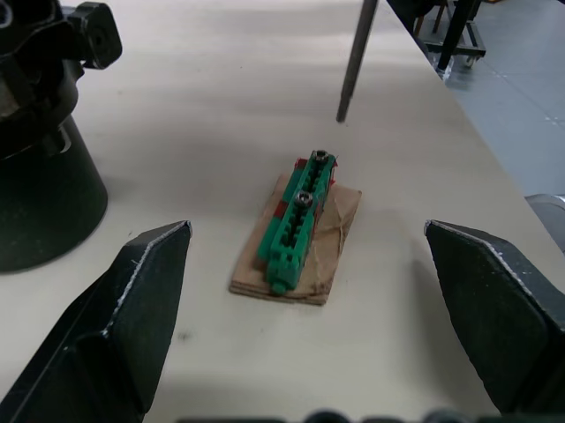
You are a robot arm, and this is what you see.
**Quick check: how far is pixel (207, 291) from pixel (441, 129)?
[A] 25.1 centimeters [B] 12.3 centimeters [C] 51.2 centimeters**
B

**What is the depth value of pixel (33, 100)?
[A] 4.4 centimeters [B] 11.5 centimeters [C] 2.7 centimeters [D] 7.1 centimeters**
D

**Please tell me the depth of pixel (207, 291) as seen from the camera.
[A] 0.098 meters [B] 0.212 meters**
A

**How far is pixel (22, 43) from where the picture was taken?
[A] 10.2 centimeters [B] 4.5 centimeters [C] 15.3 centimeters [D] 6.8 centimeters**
D

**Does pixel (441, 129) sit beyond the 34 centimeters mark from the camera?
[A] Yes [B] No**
B

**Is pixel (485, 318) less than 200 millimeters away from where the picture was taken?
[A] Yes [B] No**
A

